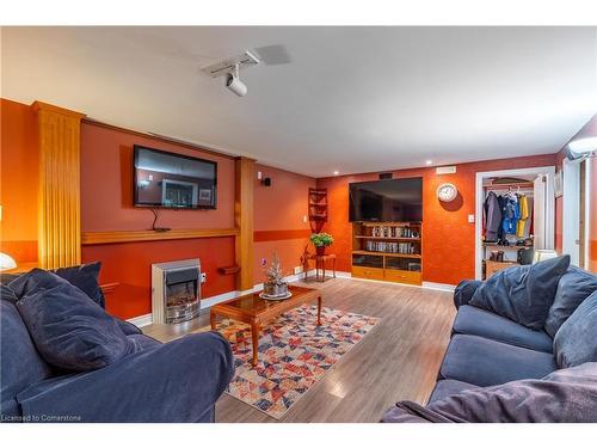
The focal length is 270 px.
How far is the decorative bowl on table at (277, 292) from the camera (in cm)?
259.6
